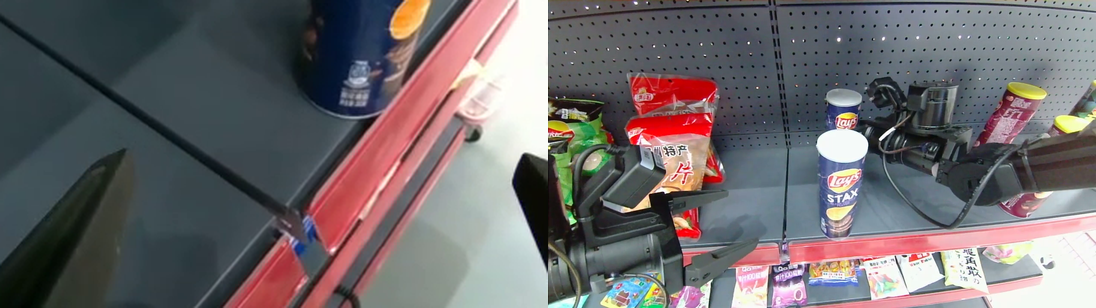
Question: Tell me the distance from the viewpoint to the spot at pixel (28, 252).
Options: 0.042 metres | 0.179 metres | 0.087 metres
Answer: 0.087 metres

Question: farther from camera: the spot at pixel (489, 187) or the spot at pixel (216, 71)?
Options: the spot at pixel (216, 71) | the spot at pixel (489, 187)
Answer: the spot at pixel (489, 187)

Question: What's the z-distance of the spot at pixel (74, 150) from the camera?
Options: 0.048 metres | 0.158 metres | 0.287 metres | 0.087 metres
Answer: 0.287 metres

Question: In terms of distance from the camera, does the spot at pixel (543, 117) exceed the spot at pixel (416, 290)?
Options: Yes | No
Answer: Yes

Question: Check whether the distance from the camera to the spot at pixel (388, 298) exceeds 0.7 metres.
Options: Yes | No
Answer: Yes

